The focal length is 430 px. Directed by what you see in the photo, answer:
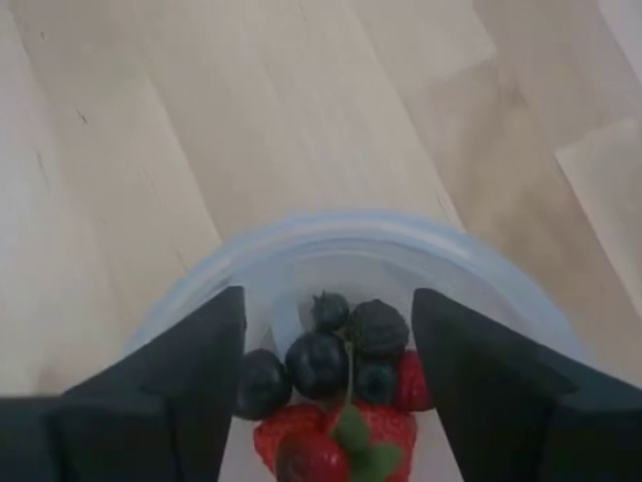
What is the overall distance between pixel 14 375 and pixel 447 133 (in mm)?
206

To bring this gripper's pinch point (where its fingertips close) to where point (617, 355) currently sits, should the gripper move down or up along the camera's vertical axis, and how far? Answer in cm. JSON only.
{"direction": "down", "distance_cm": 2.7}

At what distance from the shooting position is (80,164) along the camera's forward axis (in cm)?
18.0

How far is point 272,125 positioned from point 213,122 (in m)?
0.025

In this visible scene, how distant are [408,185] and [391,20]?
0.074 m

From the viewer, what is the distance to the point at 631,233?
0.182m

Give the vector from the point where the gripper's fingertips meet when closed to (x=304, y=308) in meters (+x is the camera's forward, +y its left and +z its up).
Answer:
(0.053, 0.011, -0.007)

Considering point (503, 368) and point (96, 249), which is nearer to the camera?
point (503, 368)

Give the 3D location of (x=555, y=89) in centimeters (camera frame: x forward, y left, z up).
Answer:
(18.9, -10.0, 6.5)

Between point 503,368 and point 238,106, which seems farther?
point 238,106

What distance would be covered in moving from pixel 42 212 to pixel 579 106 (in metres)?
0.233

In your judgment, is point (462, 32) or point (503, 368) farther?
point (462, 32)

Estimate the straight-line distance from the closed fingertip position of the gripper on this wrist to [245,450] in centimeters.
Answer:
9.1

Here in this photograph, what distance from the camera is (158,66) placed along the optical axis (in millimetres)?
186

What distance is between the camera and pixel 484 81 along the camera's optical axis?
189 millimetres

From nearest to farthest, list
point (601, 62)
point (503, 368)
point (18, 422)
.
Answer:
1. point (18, 422)
2. point (503, 368)
3. point (601, 62)

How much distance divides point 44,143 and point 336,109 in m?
0.128

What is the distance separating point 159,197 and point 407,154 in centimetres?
10.6

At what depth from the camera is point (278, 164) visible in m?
0.182

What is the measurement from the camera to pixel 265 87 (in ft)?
0.610

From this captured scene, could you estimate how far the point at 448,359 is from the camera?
8.8cm

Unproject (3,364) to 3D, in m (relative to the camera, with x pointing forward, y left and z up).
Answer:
(0.168, 0.130, -0.051)

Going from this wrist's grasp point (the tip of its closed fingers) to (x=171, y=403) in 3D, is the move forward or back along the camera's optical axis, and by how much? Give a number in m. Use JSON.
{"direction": "back", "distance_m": 0.052}

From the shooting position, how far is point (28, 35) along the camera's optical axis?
0.610 ft

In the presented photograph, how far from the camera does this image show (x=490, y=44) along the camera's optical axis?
0.190 m

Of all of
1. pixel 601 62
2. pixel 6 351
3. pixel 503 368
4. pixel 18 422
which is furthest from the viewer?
pixel 601 62

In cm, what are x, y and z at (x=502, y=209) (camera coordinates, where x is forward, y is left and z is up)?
(18.2, -7.5, 1.3)
